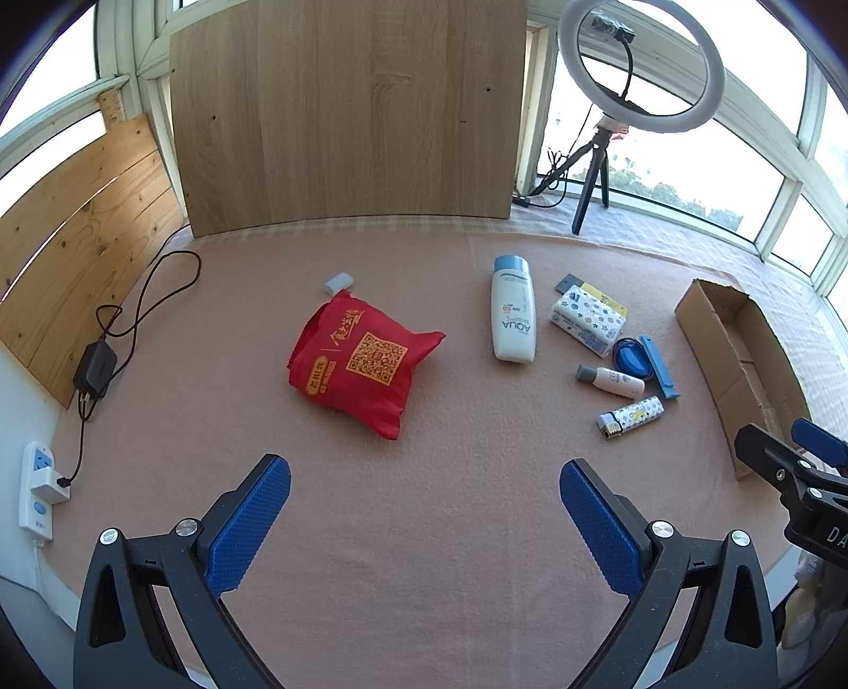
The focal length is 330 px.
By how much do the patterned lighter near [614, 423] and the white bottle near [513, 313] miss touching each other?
8 cm
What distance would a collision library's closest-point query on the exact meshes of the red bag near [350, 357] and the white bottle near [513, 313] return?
5 cm
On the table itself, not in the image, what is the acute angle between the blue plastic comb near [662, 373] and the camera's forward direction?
13°
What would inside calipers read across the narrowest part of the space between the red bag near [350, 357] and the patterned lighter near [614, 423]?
15 cm
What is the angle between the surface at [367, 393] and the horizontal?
36°
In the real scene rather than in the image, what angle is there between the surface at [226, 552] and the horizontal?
89°
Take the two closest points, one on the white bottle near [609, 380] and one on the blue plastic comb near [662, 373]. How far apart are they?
3 cm
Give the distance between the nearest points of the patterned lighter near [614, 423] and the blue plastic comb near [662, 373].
1 cm
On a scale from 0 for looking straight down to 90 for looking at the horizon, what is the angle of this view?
39°
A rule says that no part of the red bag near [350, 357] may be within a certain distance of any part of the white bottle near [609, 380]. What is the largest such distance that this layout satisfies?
13 cm
